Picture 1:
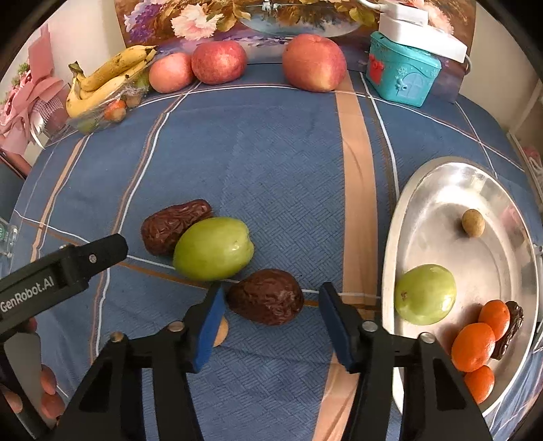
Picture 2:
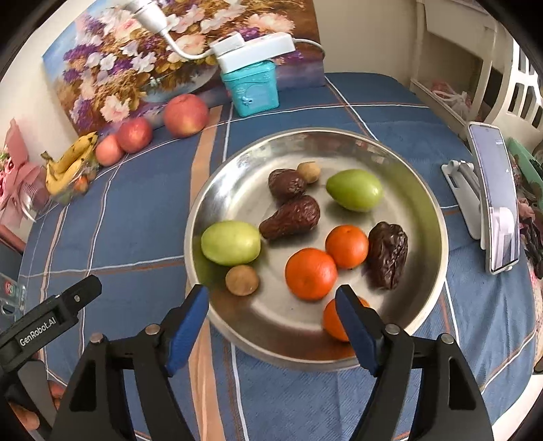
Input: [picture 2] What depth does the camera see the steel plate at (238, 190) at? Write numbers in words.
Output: twenty-one centimetres
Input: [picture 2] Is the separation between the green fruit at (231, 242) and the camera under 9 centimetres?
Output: no
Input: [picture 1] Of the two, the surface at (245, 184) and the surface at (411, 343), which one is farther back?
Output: the surface at (245, 184)
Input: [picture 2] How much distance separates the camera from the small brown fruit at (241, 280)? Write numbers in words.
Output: sixteen centimetres
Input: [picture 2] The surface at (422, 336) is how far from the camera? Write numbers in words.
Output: twelve centimetres
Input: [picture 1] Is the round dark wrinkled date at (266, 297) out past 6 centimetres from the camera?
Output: yes
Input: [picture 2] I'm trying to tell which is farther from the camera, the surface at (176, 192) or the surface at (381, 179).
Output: the surface at (176, 192)
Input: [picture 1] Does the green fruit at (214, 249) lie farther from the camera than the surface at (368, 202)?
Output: no
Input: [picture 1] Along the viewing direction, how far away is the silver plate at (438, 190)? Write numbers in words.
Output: thirteen centimetres
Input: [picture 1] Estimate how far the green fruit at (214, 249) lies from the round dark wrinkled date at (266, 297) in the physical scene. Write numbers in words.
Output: four centimetres
